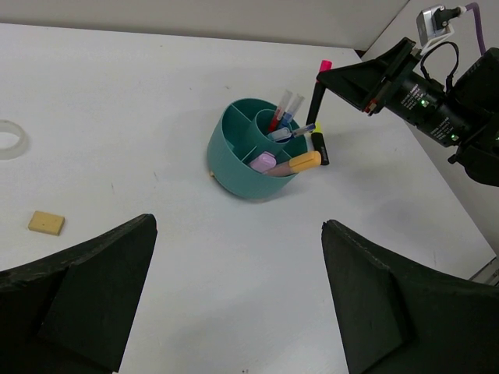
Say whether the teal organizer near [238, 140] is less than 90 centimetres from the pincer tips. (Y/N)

Y.

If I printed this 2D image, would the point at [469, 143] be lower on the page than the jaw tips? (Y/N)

N.

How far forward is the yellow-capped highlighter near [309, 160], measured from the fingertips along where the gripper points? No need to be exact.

About 23 centimetres.

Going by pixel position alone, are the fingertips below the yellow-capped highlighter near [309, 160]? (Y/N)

Y.

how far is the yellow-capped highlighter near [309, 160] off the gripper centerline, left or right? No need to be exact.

Right by 9 centimetres.

